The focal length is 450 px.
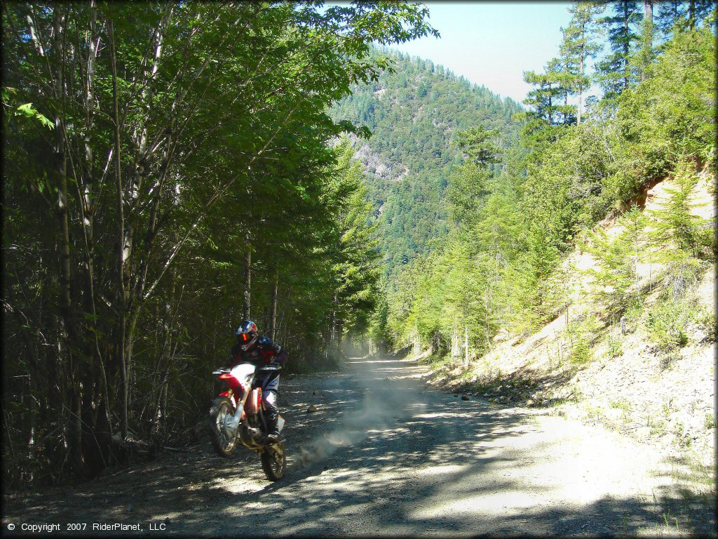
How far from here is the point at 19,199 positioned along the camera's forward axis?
6.29m

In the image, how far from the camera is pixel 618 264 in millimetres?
13906

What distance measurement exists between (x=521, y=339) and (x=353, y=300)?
43.9ft

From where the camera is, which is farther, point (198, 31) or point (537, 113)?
point (537, 113)

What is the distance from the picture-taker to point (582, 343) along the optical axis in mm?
14594

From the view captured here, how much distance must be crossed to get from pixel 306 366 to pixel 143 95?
24.7 meters

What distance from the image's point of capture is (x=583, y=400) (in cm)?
1165

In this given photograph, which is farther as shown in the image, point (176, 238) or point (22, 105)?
point (176, 238)

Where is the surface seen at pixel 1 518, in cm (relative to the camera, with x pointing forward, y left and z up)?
(448, 359, -251)

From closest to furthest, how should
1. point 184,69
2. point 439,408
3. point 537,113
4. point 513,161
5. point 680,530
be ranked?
1. point 680,530
2. point 184,69
3. point 439,408
4. point 537,113
5. point 513,161

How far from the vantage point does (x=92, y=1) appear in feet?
17.6

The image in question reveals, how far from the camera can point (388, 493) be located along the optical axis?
518cm

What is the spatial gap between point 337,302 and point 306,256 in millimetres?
20771

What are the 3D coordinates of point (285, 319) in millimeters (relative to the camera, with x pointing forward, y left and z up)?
(24016, 3988, -2703)

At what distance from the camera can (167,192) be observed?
7961mm

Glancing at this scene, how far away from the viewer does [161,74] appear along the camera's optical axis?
684 centimetres

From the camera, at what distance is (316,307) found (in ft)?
71.8

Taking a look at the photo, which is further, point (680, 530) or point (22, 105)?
point (22, 105)

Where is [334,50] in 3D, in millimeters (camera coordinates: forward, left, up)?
(7430, 415, 3655)

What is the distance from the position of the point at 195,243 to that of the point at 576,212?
68.2ft

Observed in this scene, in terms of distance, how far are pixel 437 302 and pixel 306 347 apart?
12014mm

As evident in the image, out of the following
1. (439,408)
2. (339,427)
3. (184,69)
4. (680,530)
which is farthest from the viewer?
(439,408)

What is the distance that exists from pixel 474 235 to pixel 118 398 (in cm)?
3906
